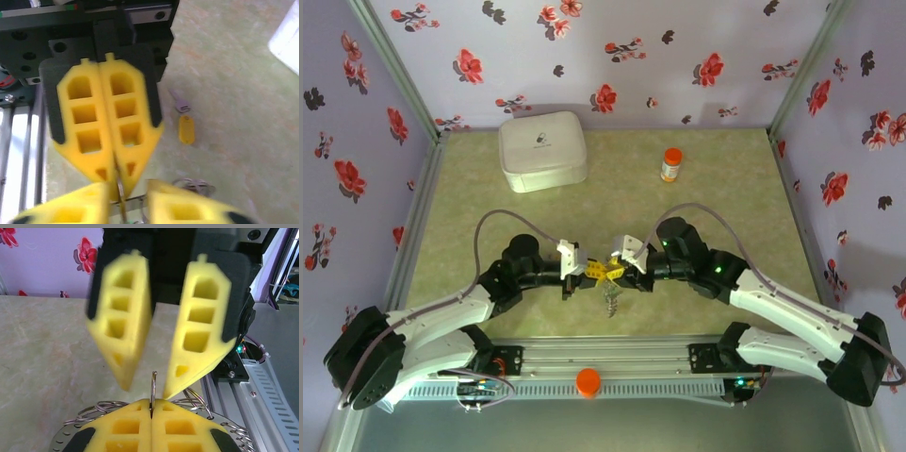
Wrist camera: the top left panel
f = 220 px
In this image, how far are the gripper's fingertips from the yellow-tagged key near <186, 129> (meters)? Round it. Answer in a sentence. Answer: That's about 0.26 m.
